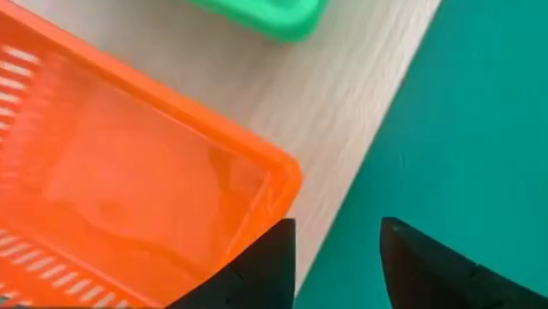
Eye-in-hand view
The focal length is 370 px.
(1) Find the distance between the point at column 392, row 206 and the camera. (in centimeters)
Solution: ~20.3 cm.
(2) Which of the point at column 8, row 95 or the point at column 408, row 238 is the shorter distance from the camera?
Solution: The point at column 408, row 238.
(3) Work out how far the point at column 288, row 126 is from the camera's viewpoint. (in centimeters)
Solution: ~17.7 cm.
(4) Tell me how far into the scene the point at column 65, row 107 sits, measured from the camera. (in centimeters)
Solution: ~18.1 cm.
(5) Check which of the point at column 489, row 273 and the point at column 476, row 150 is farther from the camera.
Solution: The point at column 476, row 150.
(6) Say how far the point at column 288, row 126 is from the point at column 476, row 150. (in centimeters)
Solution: ~10.6 cm.
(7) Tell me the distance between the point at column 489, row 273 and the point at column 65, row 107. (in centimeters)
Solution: ~18.5 cm.
